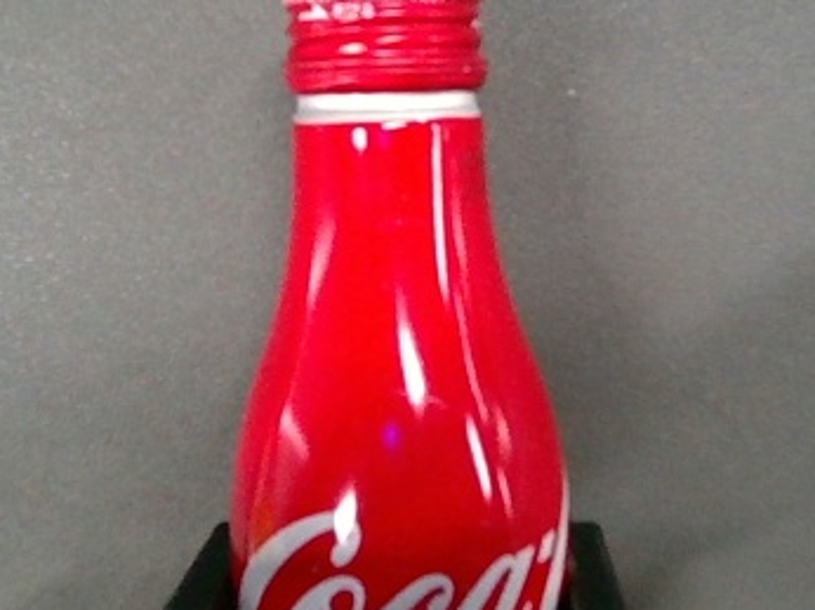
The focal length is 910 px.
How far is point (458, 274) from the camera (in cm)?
12.0
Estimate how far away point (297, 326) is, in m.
0.121
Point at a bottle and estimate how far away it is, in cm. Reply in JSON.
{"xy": [399, 524], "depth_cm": 11.4}
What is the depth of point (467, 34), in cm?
12.2
